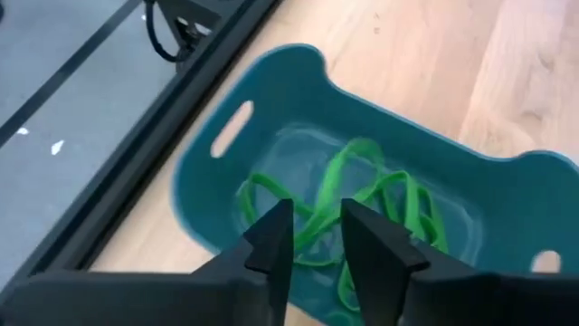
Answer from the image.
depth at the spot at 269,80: 0.142 m.
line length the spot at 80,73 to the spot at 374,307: 1.540 m.
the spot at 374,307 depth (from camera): 0.079 m.
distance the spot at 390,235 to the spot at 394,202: 0.091 m.
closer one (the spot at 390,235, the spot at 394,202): The spot at 390,235.
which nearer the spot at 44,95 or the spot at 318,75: The spot at 318,75.
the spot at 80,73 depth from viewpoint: 1.235 m.
